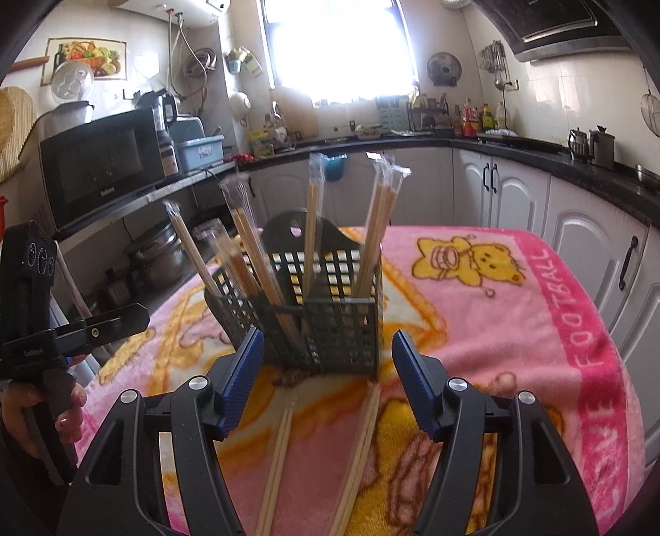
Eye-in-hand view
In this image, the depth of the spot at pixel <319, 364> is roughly twenty-six centimetres.
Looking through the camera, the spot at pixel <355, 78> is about one hundred fifty-three centimetres away.
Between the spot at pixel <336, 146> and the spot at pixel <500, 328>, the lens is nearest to the spot at pixel <500, 328>.
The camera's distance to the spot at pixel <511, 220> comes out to seventy-eight centimetres.
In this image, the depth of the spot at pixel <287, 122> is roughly one hundred sixty-six centimetres.
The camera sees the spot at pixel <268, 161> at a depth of one hundred thirty-four centimetres.
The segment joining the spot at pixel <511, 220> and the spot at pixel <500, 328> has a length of seventy-seven centimetres.
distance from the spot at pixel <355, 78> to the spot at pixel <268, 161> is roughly one hundred four centimetres
